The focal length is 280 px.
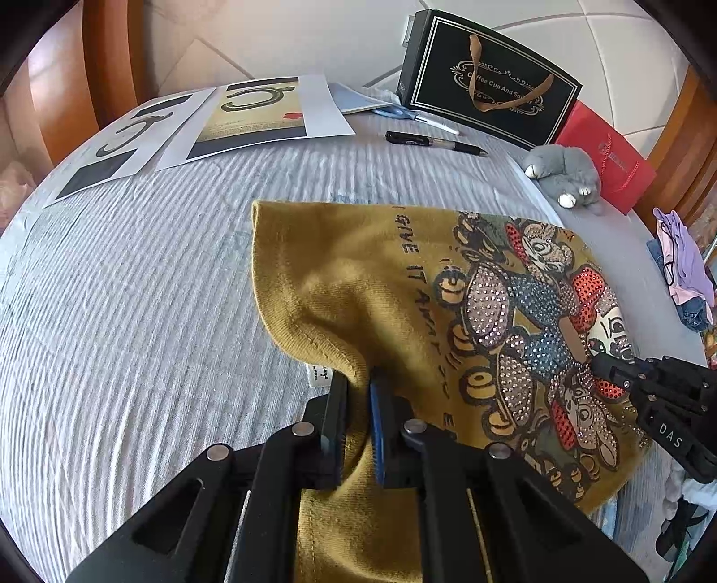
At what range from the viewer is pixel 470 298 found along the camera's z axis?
139 millimetres

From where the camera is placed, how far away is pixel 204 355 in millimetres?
128

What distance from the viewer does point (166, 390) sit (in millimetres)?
114

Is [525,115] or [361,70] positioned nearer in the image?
[525,115]

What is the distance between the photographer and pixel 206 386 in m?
0.120

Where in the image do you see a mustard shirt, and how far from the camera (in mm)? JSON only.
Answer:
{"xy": [359, 278], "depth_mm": 130}

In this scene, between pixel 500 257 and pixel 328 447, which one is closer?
pixel 328 447

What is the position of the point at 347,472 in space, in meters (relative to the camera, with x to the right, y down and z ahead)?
(-0.002, 0.067, 0.097)

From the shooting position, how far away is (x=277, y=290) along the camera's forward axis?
12.2cm

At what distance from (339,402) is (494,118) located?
18.06 inches

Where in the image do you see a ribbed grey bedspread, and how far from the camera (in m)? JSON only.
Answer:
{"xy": [135, 314], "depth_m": 0.131}

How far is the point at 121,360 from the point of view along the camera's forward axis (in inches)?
4.55

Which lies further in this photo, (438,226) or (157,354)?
(438,226)

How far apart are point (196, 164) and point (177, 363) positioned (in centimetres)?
19.7

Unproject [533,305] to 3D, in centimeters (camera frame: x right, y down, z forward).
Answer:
(11.0, -0.1, 14.4)

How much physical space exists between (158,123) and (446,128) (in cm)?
42.2

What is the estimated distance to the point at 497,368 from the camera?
0.125m

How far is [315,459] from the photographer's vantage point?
0.070 metres

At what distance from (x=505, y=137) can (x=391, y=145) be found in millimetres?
251
